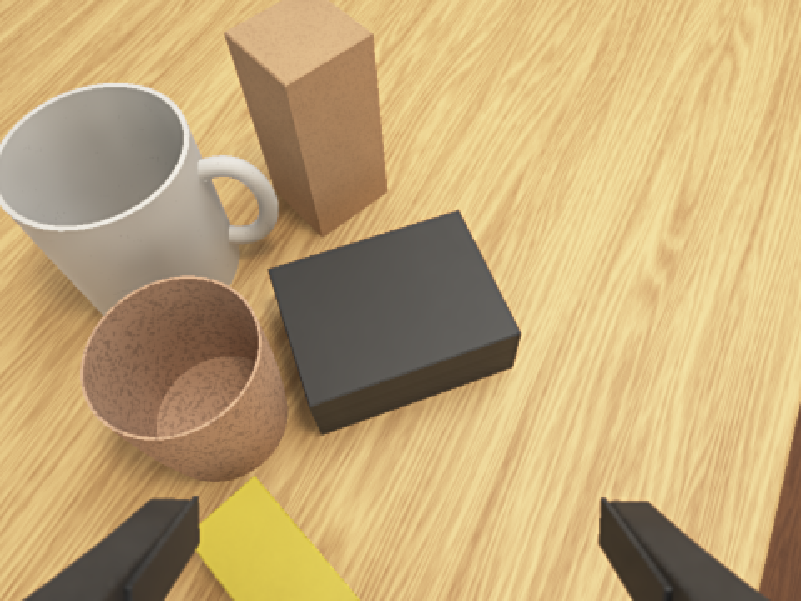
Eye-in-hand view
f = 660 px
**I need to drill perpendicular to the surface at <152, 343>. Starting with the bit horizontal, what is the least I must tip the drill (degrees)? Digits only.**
3

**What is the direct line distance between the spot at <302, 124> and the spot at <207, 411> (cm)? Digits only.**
15

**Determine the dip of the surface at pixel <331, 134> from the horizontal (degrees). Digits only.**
90

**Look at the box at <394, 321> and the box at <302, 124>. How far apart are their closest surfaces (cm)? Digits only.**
4

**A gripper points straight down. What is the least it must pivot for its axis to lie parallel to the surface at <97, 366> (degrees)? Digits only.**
0

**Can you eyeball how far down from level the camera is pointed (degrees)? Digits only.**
60

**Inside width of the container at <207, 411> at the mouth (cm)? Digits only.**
7

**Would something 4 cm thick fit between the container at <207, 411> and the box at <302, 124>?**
yes

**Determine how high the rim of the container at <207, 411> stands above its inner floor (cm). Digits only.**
7

